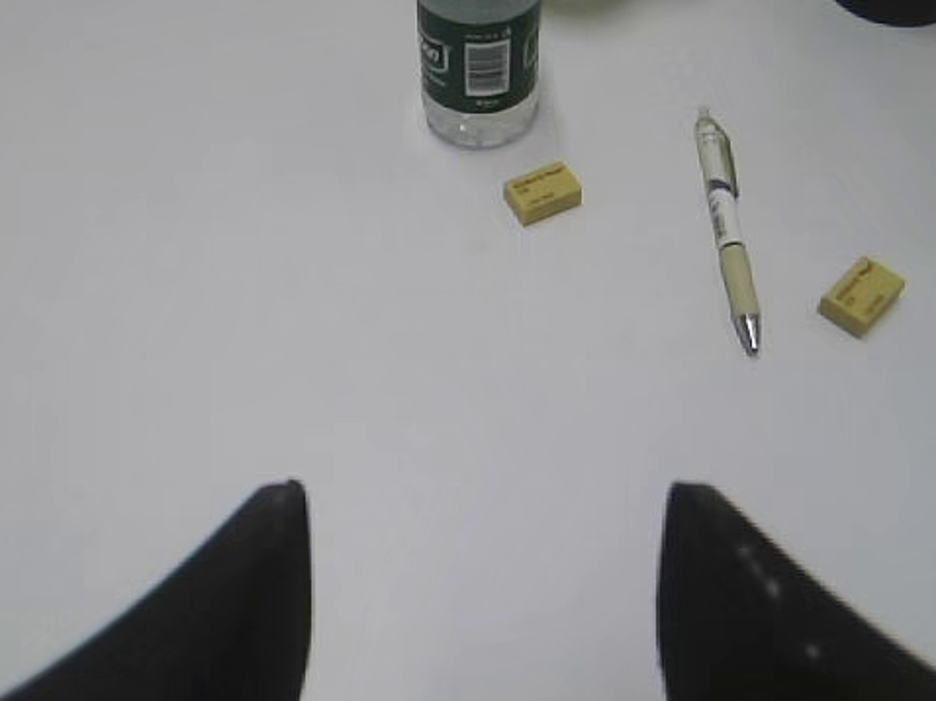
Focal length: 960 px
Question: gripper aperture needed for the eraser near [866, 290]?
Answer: Approximately 0.8 inches.

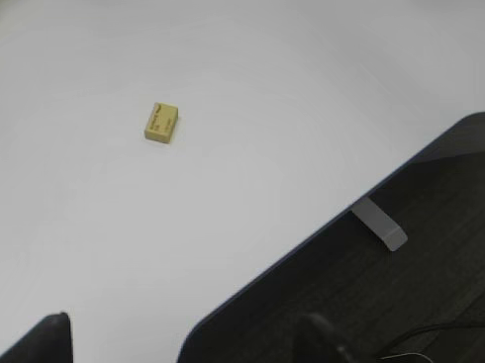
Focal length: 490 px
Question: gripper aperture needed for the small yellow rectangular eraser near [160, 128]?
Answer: Approximately 0.9 inches.

